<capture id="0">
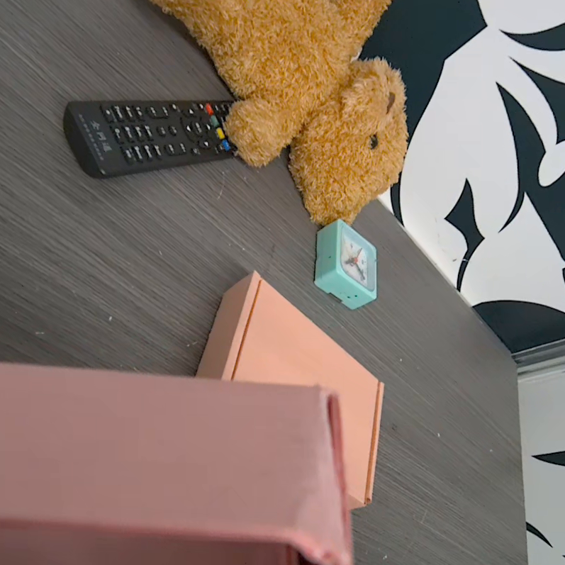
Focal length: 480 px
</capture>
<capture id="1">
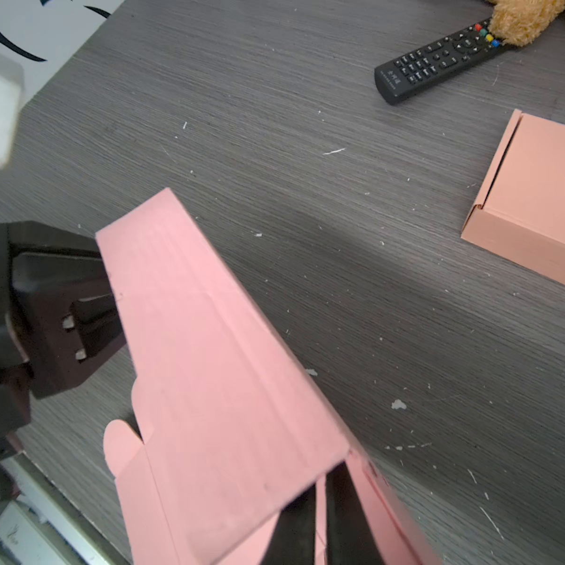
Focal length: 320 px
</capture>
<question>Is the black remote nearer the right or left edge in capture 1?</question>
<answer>Right</answer>
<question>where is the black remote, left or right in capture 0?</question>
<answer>Left</answer>
